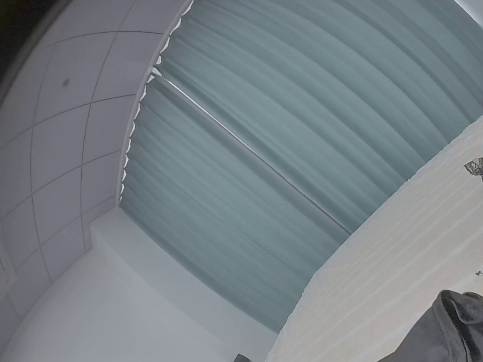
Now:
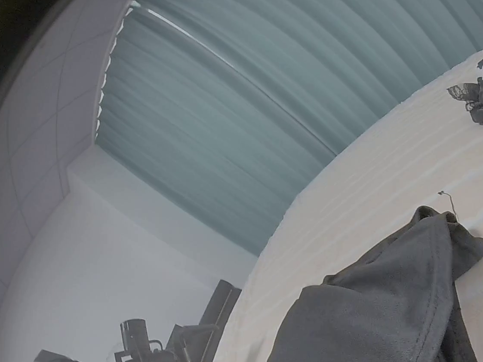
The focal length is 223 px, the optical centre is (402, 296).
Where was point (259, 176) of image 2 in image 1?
[277, 254]
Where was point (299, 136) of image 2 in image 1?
[314, 217]
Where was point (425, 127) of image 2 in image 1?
[441, 203]
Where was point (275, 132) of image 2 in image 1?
[292, 212]
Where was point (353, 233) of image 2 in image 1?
[385, 318]
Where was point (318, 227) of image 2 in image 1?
[343, 309]
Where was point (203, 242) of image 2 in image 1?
[222, 316]
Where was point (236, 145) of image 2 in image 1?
[255, 224]
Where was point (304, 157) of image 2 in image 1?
[320, 236]
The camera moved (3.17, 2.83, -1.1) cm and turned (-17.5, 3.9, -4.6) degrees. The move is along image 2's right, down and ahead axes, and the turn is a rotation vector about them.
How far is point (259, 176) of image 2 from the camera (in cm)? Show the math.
Same point in image 1: (277, 254)
Lens distortion: too large to triangulate
Estimated depth ≈ 154.8 cm
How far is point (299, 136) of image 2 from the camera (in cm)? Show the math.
Same point in image 1: (314, 217)
Lens distortion: too large to triangulate
Estimated depth ≈ 132.8 cm
